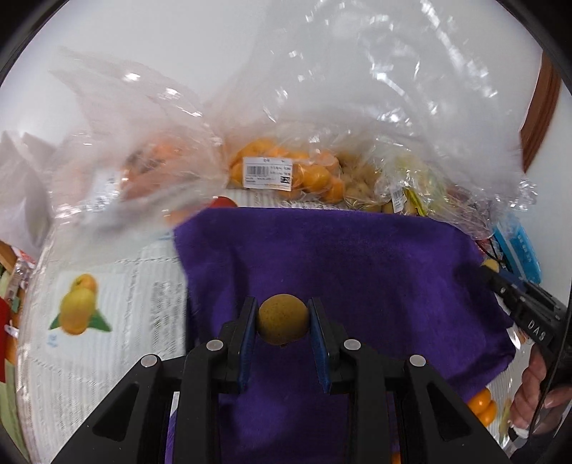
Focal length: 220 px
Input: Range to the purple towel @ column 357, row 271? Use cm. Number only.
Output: 20.4
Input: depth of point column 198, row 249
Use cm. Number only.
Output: 15.7
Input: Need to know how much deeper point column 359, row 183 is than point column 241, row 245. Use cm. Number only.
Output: 4.6
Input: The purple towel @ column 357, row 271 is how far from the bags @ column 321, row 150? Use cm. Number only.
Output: 12.5
